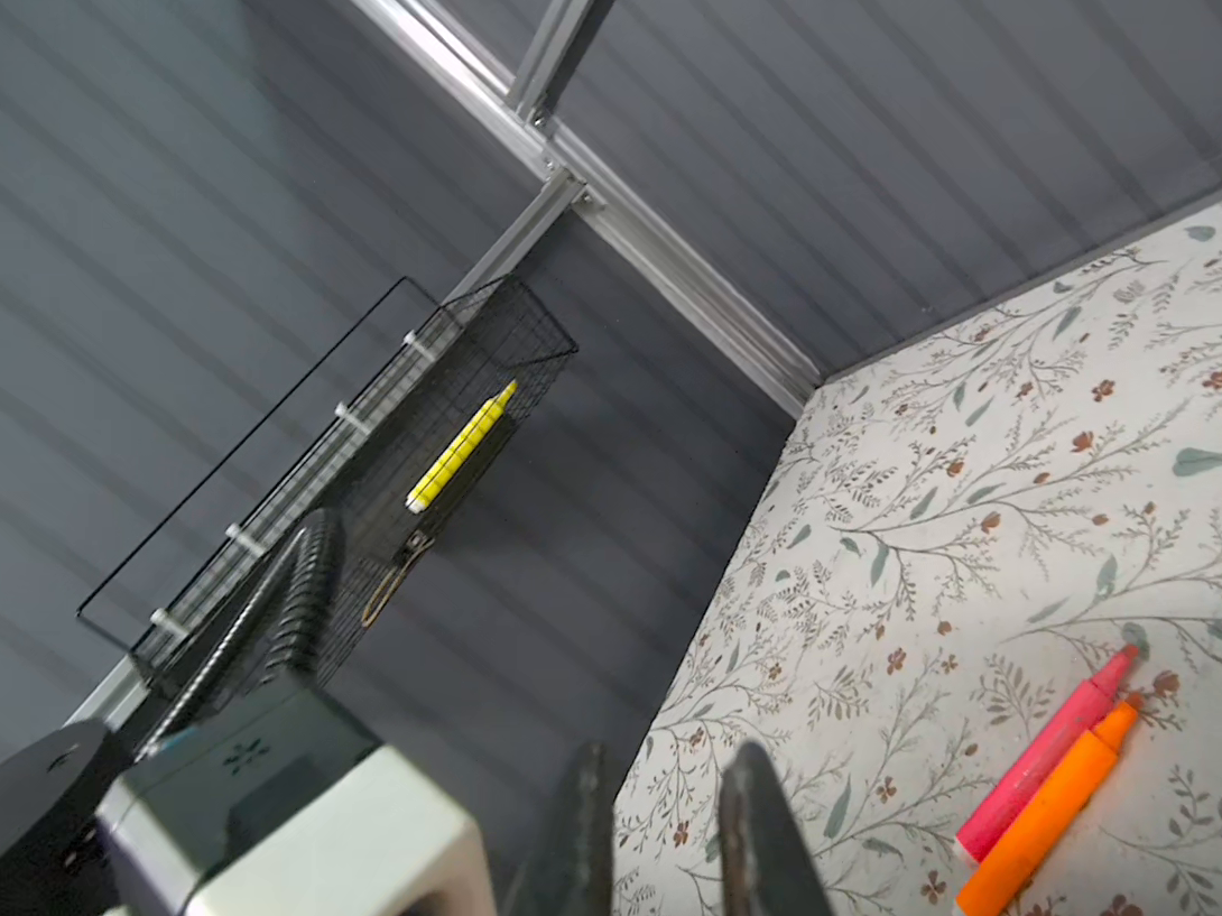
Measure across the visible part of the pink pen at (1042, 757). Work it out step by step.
Physical size ≈ 11.8 cm
Edges: (965, 848), (1136, 648)
Apparent size = √((1136 − 965)² + (848 − 648)²) = 263 px
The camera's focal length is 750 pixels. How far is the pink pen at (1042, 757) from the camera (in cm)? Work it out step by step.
Depth = focal length × physical size / apparent size = 750 × 11.8 / 263 = 33.7 cm
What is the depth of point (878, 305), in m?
0.82
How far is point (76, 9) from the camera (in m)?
0.69
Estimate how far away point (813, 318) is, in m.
0.89
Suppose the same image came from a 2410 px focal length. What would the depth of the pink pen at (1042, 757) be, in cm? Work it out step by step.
Depth = focal length × physical size / apparent size = 2410 × 11.8 / 263 = 108.1 cm
